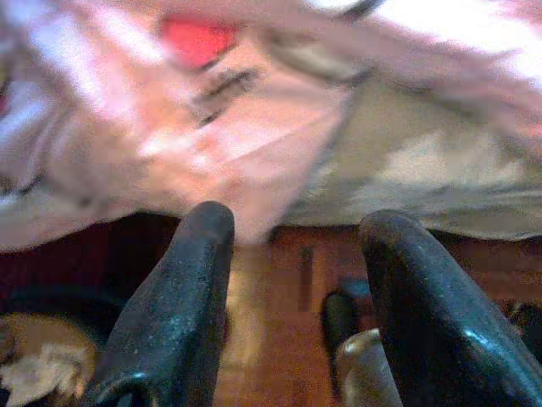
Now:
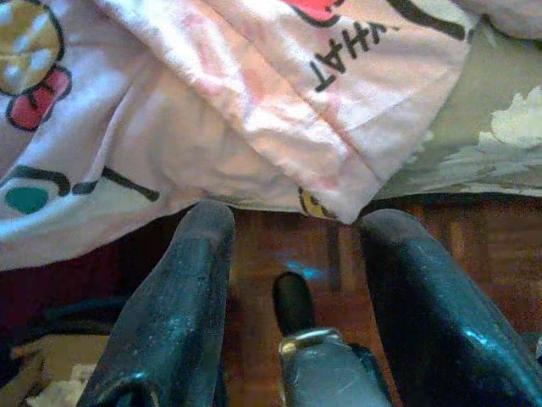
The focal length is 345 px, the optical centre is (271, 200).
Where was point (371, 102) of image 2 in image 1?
[250, 137]
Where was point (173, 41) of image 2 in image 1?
[82, 77]
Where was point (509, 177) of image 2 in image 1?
[443, 217]
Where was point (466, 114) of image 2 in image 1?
[362, 153]
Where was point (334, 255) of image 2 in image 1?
[307, 276]
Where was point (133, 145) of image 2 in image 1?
[59, 159]
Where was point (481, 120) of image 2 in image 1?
[380, 160]
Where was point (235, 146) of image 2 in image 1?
[138, 167]
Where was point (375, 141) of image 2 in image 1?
[258, 172]
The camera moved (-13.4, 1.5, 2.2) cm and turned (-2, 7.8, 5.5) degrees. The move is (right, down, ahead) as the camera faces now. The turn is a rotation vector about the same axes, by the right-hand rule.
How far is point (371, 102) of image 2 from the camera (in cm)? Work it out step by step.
Match in image 1: (250, 137)
Lens distortion: small
With the camera's turn undone = (250, 137) rotated by (2, -7.8, -5.5) degrees = (195, 128)
Disparity in x = 195 - 371 = -176 px
Pixels from centre = 195 - 271 = -76 px
Depth = (focal length · move right - pixels from centre · move ahead) / disparity = (345 · (-13.4) - (-76) · 2.2) / (-176) = (-4623 - (-167.2)) / (-176) = -4455.8 / (-176) = 25.3 cm
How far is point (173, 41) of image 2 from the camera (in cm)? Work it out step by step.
Match in image 1: (82, 77)
Lens distortion: small
With the camera's turn undone = (82, 77) rotated by (2, -7.8, -5.5) degrees = (-1, 74)
Disparity in x = -1 - 173 = -174 px
Pixels from centre = -1 - 271 = -272 px
Depth = (focal length · move right - pixels from centre · move ahead) / disparity = (345 · (-13.4) - (-272) · 2.2) / (-174) = (-4623 - (-598.4)) / (-174) = -4024.6 / (-174) = 23.1 cm
